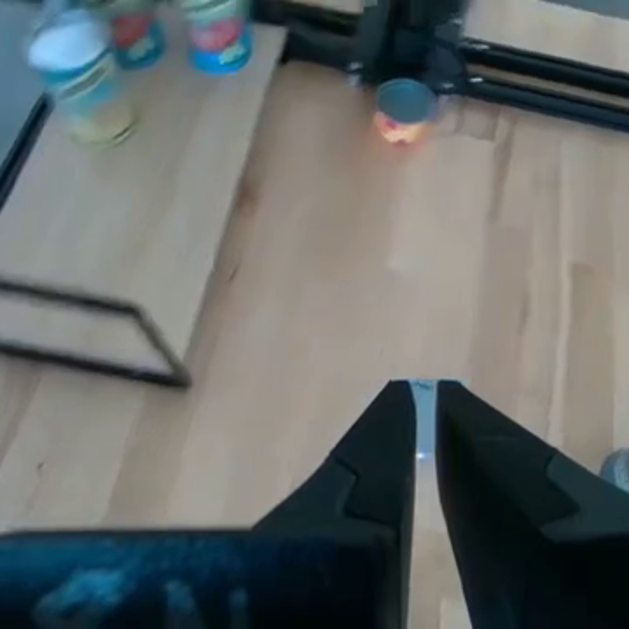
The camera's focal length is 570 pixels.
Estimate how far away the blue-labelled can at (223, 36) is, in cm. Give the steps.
True span ≈ 6.0 cm
Opposite edges: (189, 36), (250, 36)
Apparent span = 250 - 189 = 61 px
Distance = focal length × true span / apparent span = 570 × 6.0 / 61 = 56.1 cm
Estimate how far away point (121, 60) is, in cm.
56.8
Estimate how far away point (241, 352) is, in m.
0.53
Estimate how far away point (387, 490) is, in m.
0.07
